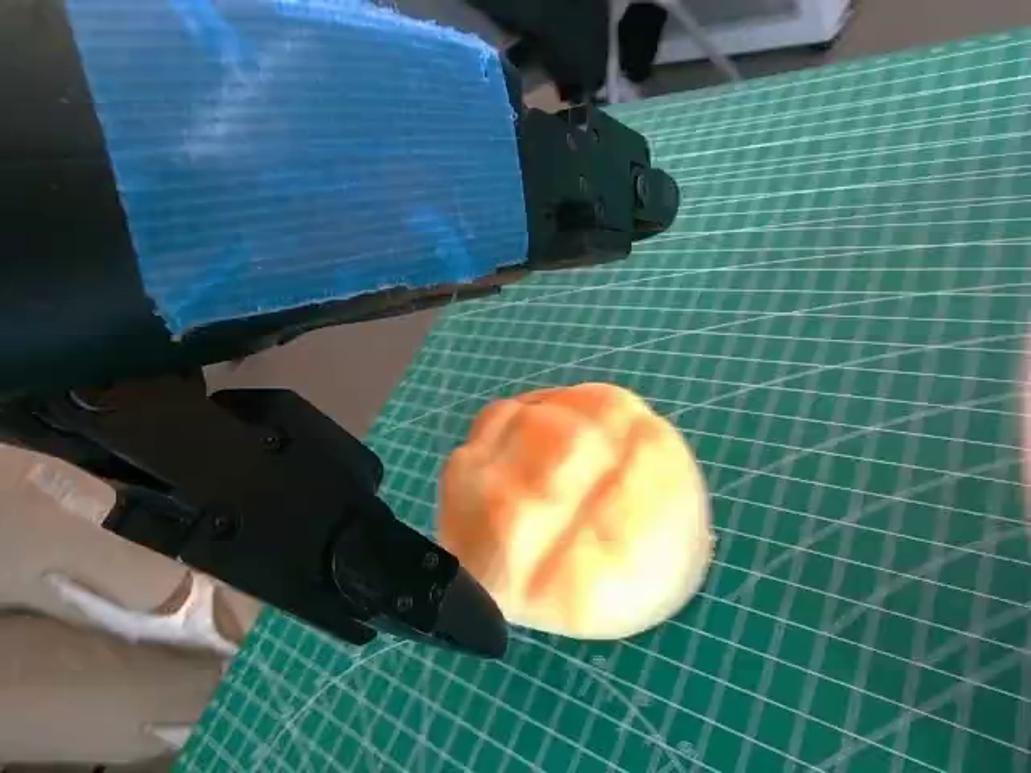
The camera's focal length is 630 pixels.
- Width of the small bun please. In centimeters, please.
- 7.3 centimetres.
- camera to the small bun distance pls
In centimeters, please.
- 15.7 centimetres.
